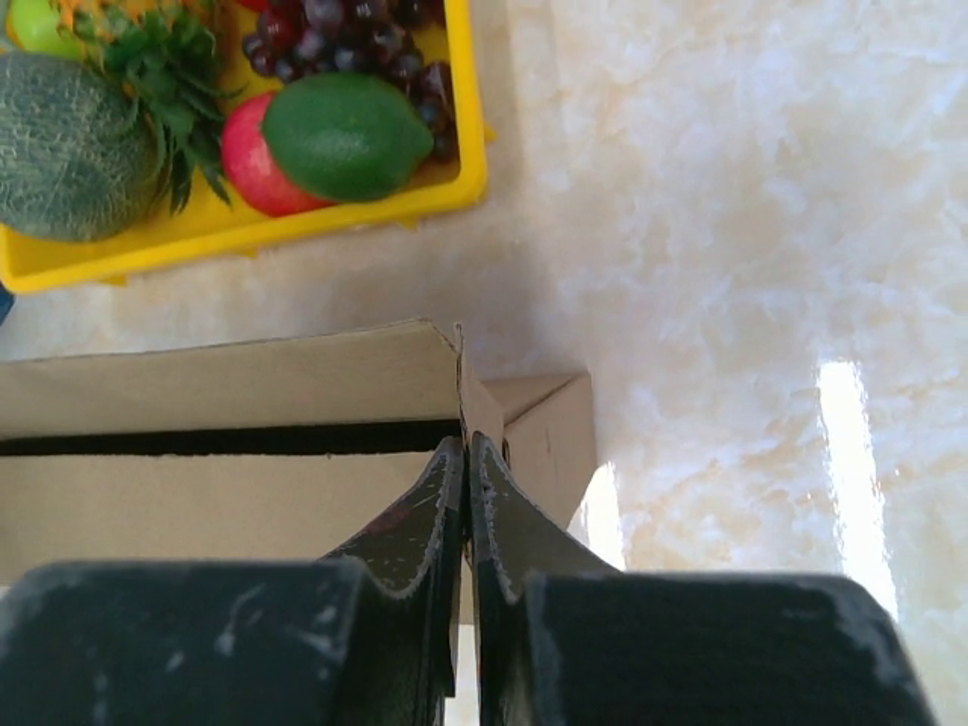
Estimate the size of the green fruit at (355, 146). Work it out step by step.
Real span: about 7.1 cm
Edge pixels: (293, 84), (398, 189)
Span in pixels = sqrt((398 - 293)^2 + (189 - 84)^2) = 148 px
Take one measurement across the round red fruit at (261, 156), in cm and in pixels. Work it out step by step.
Real span: about 6.6 cm
Edge pixels: (237, 107), (291, 214)
Span in pixels = sqrt((291 - 237)^2 + (214 - 107)^2) = 120 px
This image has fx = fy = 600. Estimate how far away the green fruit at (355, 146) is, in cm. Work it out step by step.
Depth = focal length * real span / span in pixels = 600 * 7.1 / 148 = 28.8 cm
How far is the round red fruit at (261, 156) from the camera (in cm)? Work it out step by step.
Depth = focal length * real span / span in pixels = 600 * 6.6 / 120 = 33.0 cm
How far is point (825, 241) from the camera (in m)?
0.316
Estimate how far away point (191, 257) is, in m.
0.377
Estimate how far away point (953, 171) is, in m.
0.298
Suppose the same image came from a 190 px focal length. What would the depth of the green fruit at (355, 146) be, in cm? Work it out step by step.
Depth = focal length * real span / span in pixels = 190 * 7.1 / 148 = 9.1 cm
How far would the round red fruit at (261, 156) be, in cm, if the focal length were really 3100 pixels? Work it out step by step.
Depth = focal length * real span / span in pixels = 3100 * 6.6 / 120 = 170.5 cm
